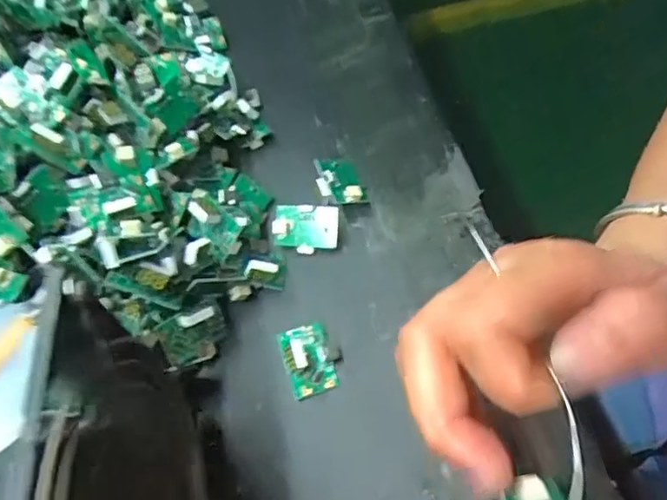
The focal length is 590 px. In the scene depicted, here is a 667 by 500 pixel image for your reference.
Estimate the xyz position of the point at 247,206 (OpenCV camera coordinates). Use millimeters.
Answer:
(-44, -23, 306)

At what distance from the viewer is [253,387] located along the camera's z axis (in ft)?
0.866

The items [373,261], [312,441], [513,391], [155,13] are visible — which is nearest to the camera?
[513,391]

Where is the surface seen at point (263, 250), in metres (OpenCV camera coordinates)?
(-0.034, 0.000, 0.295)

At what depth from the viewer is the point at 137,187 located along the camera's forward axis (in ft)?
0.904

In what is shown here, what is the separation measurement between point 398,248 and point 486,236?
0.149 ft

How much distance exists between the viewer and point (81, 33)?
36.6cm

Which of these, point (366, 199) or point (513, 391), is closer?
point (513, 391)

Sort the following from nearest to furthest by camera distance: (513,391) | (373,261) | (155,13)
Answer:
1. (513,391)
2. (373,261)
3. (155,13)

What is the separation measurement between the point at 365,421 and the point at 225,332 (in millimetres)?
78

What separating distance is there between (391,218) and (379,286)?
4.1cm

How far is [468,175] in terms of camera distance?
31.7 centimetres

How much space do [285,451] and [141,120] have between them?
169mm

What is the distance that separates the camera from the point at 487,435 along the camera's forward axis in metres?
0.166

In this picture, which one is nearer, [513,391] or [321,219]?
[513,391]

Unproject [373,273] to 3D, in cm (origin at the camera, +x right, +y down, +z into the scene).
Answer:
(2.0, 1.2, 28.9)

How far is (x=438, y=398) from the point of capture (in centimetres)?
16.7

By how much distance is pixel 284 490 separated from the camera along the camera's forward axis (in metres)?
0.237

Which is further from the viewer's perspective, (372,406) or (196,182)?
(196,182)

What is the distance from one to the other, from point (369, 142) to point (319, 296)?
3.97 inches

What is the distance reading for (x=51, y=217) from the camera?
0.271 m

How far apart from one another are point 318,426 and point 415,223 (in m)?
0.114

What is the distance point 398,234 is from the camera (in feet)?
0.985
